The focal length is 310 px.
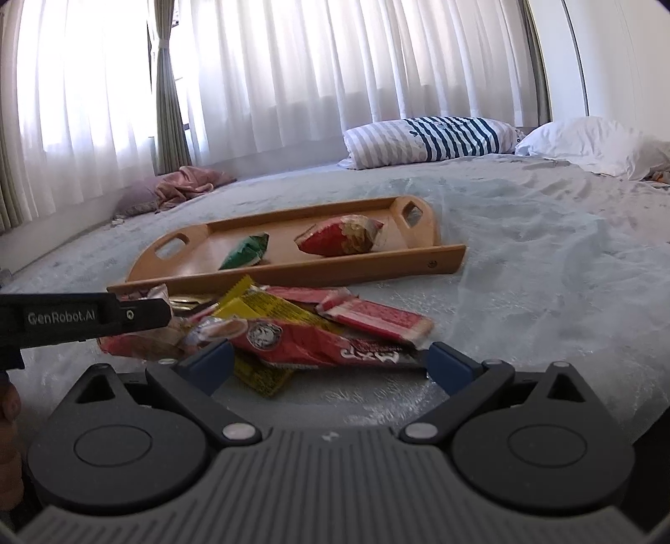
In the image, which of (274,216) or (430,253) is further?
(274,216)

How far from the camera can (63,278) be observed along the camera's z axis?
0.45m

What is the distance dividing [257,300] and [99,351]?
0.16 m

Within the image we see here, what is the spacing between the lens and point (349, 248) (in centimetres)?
30.0

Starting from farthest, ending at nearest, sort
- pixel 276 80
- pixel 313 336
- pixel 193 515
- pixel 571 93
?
pixel 276 80 → pixel 571 93 → pixel 313 336 → pixel 193 515

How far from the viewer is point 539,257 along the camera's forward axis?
0.818 ft

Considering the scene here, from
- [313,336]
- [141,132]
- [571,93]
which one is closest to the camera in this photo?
[313,336]

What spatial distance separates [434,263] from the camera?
259 mm

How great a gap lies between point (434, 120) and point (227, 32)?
4.464ft

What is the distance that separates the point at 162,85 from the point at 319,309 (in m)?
1.94

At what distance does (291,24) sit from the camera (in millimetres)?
1420

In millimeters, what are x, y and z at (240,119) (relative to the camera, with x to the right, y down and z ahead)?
(-561, -901, 1687)

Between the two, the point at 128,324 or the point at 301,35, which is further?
the point at 301,35

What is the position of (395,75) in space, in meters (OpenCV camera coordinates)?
(0.354, -1.089, 1.503)

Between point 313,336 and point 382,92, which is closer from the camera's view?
point 313,336

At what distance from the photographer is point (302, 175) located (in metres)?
1.31

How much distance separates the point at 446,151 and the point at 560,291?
48.08 inches

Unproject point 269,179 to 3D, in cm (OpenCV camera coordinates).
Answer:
(-30.3, -42.4, 144.1)

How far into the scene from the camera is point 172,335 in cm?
15.1

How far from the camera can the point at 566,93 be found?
1.08 metres

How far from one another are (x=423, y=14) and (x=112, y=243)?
1.92m

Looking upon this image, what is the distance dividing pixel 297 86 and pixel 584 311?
6.019 feet

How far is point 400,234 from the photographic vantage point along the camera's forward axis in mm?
361
